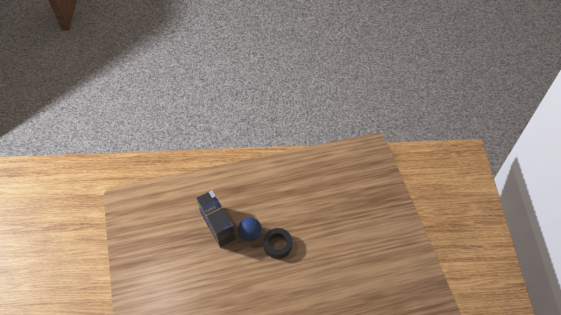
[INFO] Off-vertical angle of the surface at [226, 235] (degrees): 0
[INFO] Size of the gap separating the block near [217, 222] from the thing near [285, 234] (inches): 2.0
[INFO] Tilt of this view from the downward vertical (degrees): 33
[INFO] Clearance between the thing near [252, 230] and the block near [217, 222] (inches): 0.3
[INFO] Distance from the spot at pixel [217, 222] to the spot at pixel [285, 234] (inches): 4.9
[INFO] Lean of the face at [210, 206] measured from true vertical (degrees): 90
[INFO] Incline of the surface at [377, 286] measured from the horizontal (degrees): 0
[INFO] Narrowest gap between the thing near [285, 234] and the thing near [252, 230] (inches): 0.3
